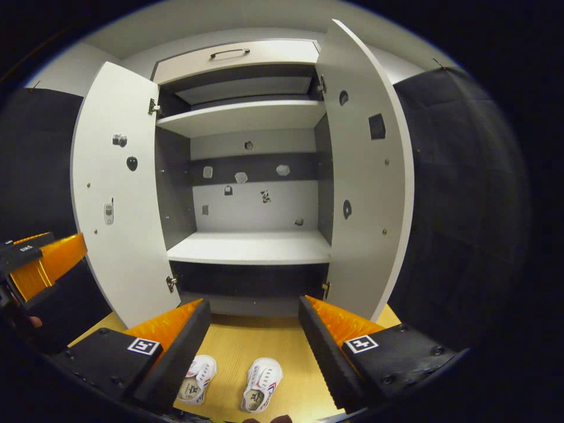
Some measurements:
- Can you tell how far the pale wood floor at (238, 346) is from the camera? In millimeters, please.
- about 443 millimeters
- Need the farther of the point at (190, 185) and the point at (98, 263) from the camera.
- the point at (190, 185)
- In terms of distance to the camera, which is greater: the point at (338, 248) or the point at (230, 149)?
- the point at (230, 149)
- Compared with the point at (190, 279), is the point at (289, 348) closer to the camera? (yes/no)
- yes
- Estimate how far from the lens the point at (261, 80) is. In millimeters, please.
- about 477 millimeters
